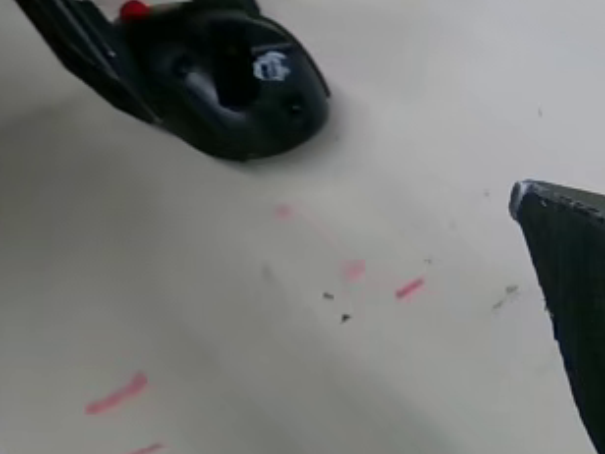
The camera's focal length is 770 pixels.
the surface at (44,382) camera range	210 mm.
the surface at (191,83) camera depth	267 mm.
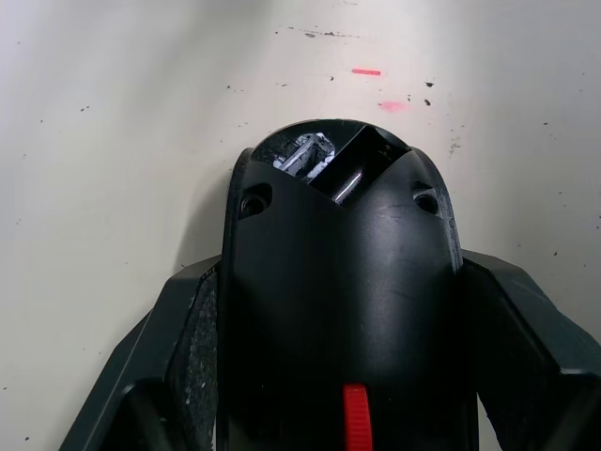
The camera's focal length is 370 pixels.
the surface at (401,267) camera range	82 mm.
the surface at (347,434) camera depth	66 mm.
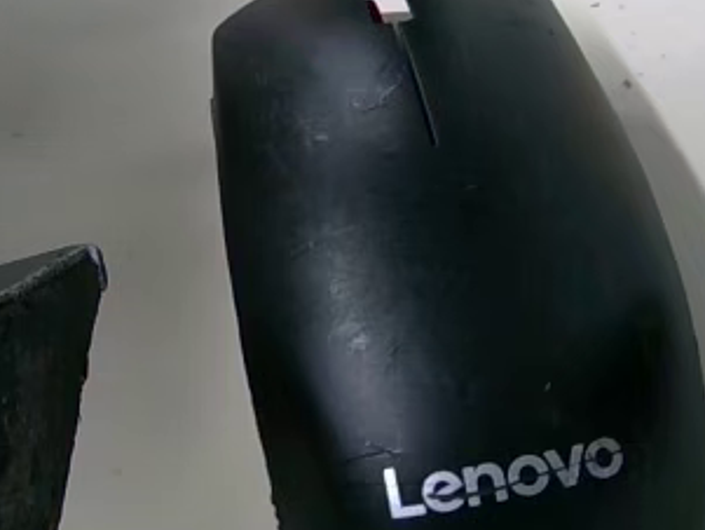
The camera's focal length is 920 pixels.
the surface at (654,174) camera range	162 mm.
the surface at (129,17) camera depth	202 mm.
